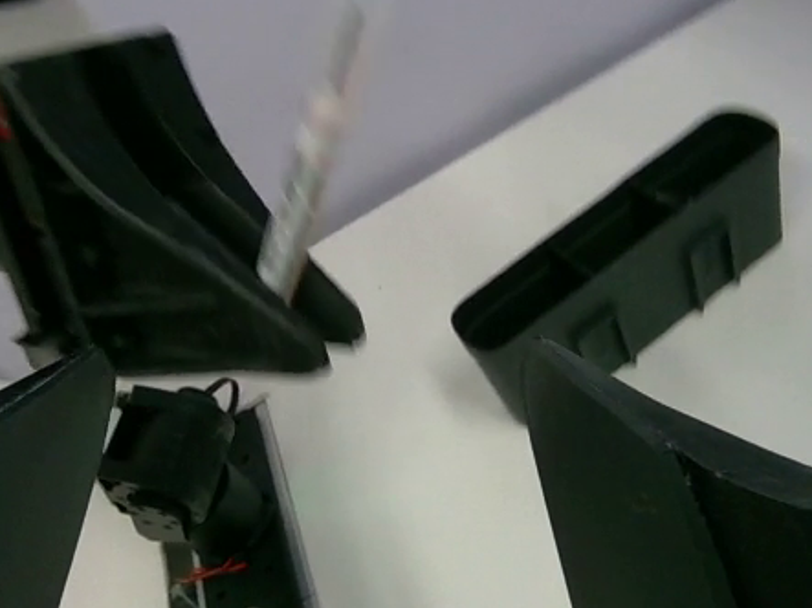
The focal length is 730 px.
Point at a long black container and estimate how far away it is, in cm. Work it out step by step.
Pixel: (640, 260)
Edge pixels: (488, 375), (778, 157)
Apparent span = √((778 − 488)² + (375 − 157)²) = 363 px
True span ≈ 22.6 cm
Depth = focal length × true span / apparent span = 730 × 22.6 / 363 = 45.4 cm
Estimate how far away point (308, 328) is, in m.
0.20
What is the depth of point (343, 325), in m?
0.21
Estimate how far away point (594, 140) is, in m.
0.66
